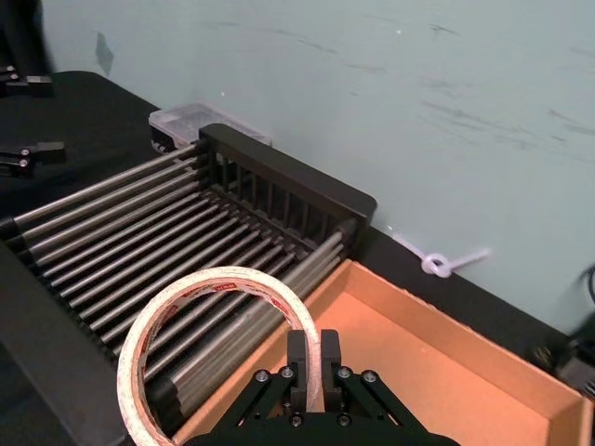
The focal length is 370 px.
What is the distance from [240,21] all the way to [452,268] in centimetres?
37.3

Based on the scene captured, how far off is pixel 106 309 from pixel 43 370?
12.6 cm

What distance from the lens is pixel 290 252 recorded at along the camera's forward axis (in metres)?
0.378

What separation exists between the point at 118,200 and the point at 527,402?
39.2 cm

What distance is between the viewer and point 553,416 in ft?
0.890

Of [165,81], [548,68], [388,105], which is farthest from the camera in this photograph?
[165,81]

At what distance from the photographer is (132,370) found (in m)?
0.166

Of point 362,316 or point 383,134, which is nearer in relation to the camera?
point 362,316

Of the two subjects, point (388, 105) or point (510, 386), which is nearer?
point (510, 386)

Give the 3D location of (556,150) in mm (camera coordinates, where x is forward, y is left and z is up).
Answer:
(278, -197, 60)

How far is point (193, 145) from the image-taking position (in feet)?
1.288

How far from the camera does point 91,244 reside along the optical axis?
353mm

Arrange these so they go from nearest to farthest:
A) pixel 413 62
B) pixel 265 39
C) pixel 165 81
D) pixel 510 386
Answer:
pixel 510 386 < pixel 413 62 < pixel 265 39 < pixel 165 81

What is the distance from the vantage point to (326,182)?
13.41 inches

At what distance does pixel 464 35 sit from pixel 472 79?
3.4 centimetres

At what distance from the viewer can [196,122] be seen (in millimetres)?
501

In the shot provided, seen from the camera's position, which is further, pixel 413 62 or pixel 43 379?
pixel 413 62

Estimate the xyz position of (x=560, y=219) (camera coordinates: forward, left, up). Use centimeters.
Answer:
(29.8, -21.4, 0.7)

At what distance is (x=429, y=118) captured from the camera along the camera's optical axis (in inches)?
13.06

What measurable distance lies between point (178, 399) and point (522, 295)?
12.58 inches

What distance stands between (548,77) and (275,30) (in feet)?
0.898

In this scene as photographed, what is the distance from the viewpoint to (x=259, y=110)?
0.477 meters

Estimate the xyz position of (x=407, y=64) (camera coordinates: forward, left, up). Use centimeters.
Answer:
(32.3, -9.6, 14.6)
